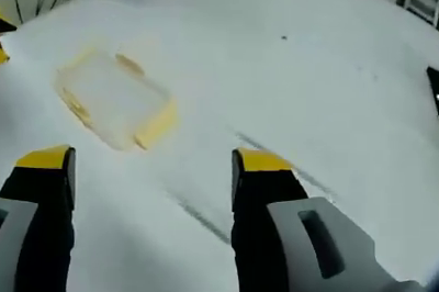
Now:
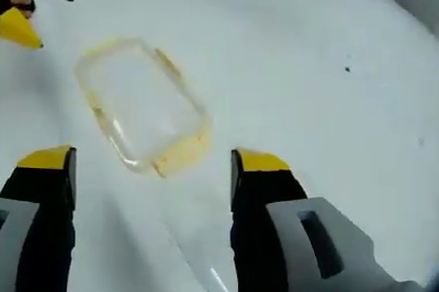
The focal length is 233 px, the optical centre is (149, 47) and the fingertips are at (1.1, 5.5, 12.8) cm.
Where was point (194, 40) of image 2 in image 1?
[148, 43]
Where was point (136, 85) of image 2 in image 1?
[106, 85]
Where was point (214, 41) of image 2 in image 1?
[165, 41]
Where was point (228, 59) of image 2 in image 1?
[180, 52]
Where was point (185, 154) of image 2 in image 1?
[160, 129]
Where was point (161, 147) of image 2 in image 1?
[139, 128]
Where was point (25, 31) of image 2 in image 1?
out of view
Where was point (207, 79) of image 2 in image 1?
[165, 70]
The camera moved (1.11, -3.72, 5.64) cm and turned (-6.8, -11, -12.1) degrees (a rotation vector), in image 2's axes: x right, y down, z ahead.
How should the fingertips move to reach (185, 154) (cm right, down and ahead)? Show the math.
In image 1: (160, 129)
Lens distortion: too large to triangulate
Estimated depth ≈ 21.3 cm
Right of the camera ≈ 3.6 cm
Down from the camera ≈ 10.6 cm
Offset = (right, down, depth) - fingertips = (3.6, 10.6, 21.3) - (1.1, 5.5, 12.8) = (2.5, 5.1, 8.5) cm
Between the fingers? no
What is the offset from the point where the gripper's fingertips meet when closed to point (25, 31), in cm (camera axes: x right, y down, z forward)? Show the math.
In image 1: out of view, so can't triangulate
Estimated depth ≈ 19.3 cm
Right of the camera ≈ -11.4 cm
Down from the camera ≈ -1.5 cm
Offset = (right, down, depth) - fingertips = (-11.4, -1.5, 19.3) - (1.1, 5.5, 12.8) = (-12.5, -7.0, 6.5) cm
Between the fingers? no
